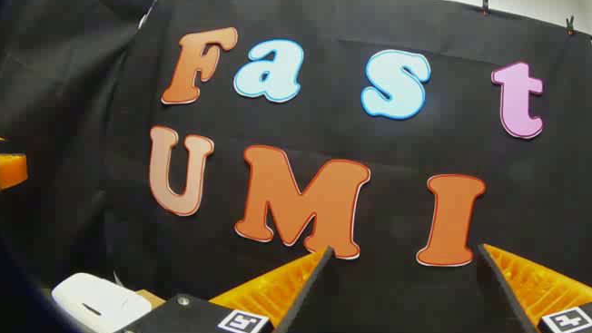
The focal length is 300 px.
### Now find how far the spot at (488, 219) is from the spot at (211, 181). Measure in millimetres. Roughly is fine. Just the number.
797

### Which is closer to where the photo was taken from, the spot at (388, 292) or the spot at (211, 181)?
spot at (388, 292)

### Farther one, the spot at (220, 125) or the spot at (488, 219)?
spot at (220, 125)

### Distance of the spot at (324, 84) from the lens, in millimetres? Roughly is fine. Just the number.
805

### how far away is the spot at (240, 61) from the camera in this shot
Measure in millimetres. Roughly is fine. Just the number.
896

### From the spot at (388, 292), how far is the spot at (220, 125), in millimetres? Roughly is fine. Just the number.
719

